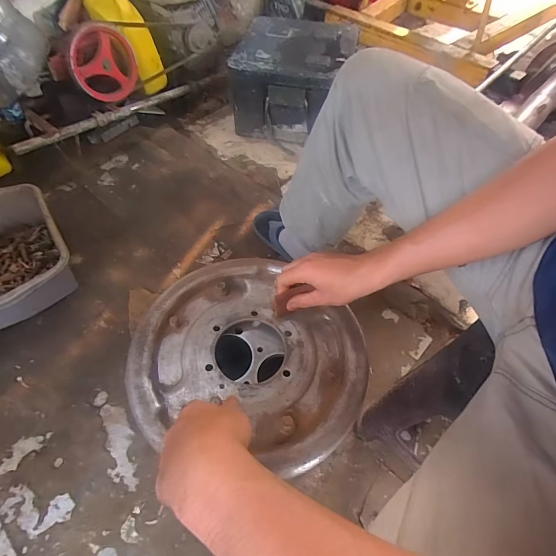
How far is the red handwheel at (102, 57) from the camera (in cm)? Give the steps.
Edge pixels: (102, 22), (102, 102)
Real size: about 22.2 cm
Size in the image = 102 - 22 = 80 px
Focal length: about 340 px
Distance from the camera = focal length * real size / size in the image = 340 * 22.2 / 80 = 94.3 cm
